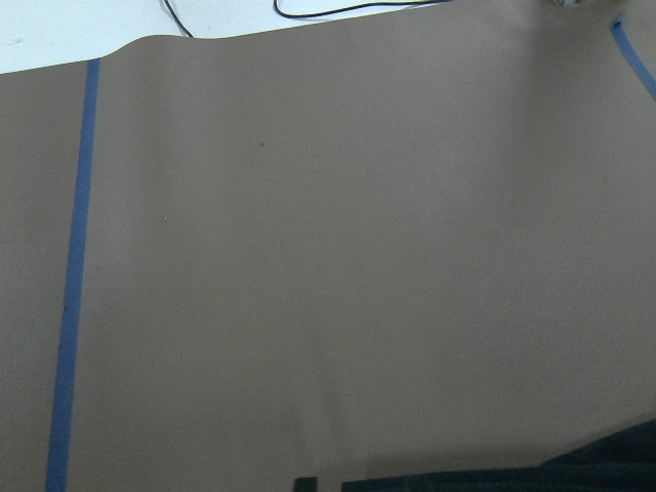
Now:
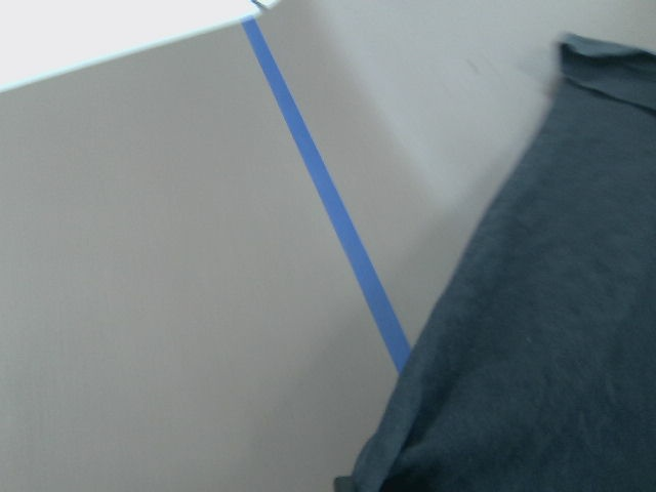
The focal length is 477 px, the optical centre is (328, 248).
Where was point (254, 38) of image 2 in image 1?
[91, 78]
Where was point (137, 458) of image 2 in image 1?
out of view
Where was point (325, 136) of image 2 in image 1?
[105, 185]
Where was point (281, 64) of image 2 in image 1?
[103, 105]
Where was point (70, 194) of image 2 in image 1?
out of view
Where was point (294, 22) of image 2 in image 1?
[133, 64]
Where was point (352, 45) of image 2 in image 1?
[171, 97]
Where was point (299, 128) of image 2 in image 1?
[88, 173]
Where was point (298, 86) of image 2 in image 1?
[106, 131]
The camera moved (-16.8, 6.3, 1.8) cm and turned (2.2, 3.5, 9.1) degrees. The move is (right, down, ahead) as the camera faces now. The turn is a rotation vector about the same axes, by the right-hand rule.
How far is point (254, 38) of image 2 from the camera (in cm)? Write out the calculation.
Match in image 1: (91, 78)
Lens distortion: small
Corrected for the turn = (91, 78) rotated by (-2.2, -3.5, -9.1) degrees = (33, 135)
Shift in x = 33 − 254 = -221 px
Pixels from centre = 33 − 328 = -295 px
Depth = (focal length × move right − pixels from centre × move ahead) ÷ shift = (477 × (-16.8) − (-295) × 1.8) ÷ (-221) = (-8013.6 − (-531)) ÷ (-221) = -7482.6 ÷ (-221) = 33.9 cm
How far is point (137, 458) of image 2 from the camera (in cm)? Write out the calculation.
Match in image 1: out of view, so can't triangulate
Depth by eye ≈ 20.2 cm
